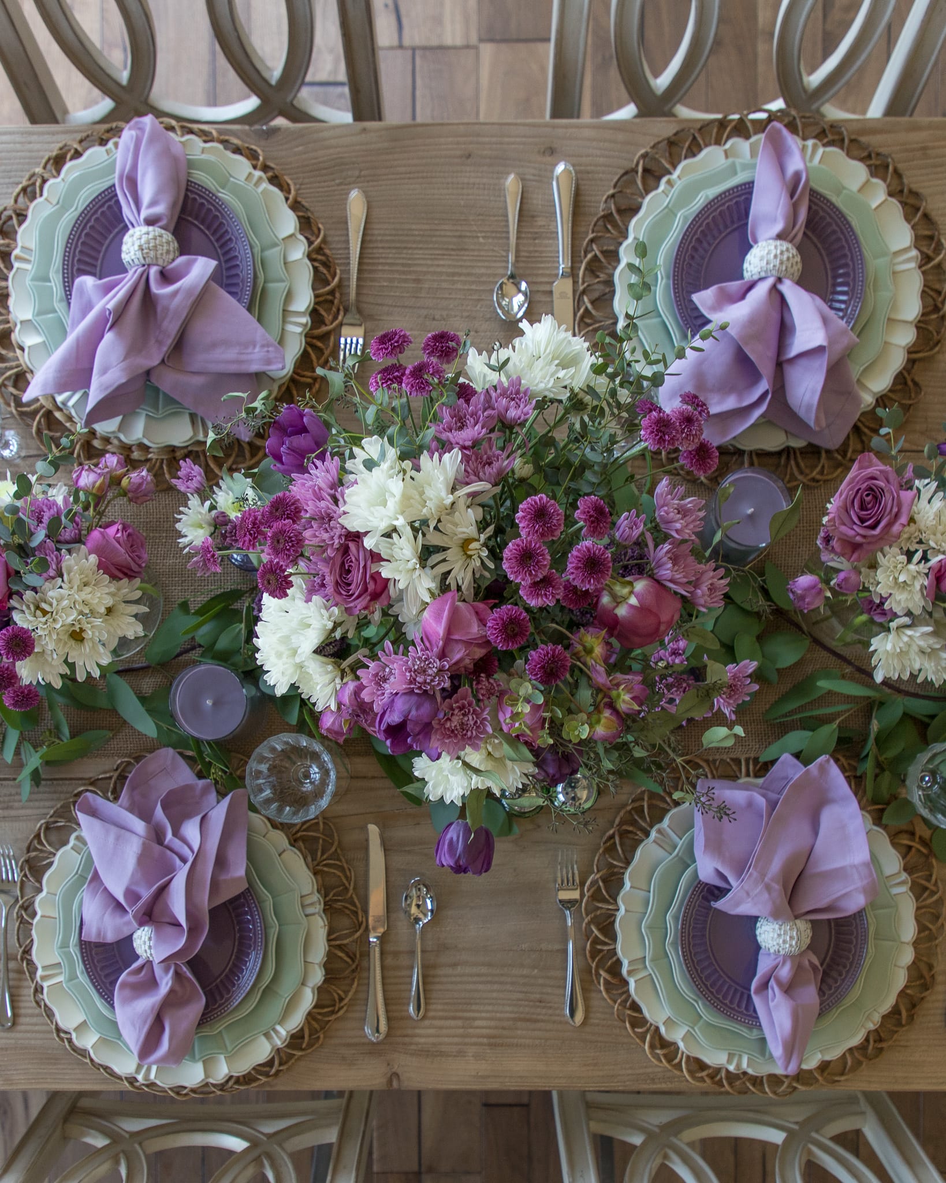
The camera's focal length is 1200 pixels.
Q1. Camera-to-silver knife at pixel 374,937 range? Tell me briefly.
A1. 1.27 m, roughly.

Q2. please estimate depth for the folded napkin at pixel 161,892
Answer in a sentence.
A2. It's about 1.21 m away.

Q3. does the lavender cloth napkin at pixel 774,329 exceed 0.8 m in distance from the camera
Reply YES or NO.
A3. YES

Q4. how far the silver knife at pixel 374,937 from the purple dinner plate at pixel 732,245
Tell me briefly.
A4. About 0.84 m.

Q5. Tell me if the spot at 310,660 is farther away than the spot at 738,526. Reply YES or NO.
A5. NO

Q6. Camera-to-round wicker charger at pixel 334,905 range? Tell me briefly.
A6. 1.27 m or so.

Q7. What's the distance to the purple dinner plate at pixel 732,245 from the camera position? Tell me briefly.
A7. Around 1.30 m.

